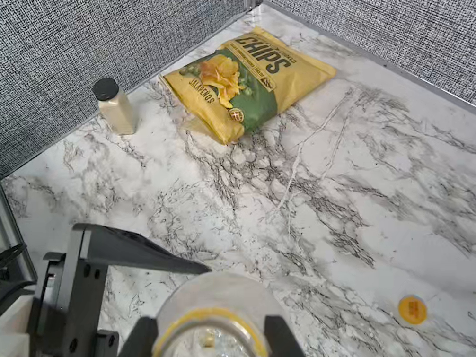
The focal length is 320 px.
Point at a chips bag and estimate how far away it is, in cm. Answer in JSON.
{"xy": [243, 84], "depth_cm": 55.4}
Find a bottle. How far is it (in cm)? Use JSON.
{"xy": [117, 112], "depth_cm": 58.0}
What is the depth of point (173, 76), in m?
0.60
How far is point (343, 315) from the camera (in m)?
0.40
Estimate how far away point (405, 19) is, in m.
0.59
